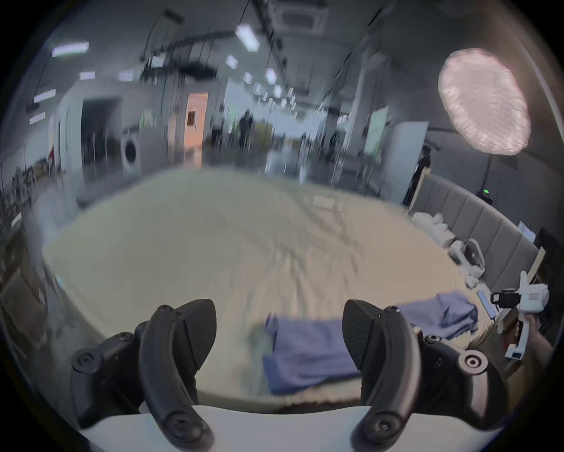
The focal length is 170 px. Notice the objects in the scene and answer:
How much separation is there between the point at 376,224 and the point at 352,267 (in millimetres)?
423

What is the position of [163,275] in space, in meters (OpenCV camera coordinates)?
(-0.250, 0.103, 0.286)

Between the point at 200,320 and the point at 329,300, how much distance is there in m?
0.30

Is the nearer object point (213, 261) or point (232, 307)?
point (232, 307)

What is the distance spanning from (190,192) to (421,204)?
160.4cm

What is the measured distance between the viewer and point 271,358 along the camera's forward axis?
201 mm

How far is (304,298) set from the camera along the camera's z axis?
12.45 inches

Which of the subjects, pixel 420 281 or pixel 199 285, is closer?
pixel 199 285

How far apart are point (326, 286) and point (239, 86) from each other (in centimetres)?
774.4

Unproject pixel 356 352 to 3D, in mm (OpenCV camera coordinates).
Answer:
(44, 73, 73)

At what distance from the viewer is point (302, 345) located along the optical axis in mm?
228

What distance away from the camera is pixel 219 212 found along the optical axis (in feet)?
1.81

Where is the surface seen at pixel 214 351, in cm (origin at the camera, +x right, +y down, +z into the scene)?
(-10.2, 18.8, 19.4)

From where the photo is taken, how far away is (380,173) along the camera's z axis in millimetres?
3600

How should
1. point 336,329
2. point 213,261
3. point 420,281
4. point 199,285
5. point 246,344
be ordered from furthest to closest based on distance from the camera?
point 420,281, point 213,261, point 199,285, point 336,329, point 246,344

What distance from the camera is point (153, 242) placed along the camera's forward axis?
0.36 metres

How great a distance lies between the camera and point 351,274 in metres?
0.40

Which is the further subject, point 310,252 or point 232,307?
point 310,252

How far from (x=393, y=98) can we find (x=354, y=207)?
700.0 cm

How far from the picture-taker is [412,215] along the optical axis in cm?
106.8

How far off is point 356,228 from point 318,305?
44.1cm

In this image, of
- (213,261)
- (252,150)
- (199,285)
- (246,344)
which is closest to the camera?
(246,344)

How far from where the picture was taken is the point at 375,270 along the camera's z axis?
1.416ft
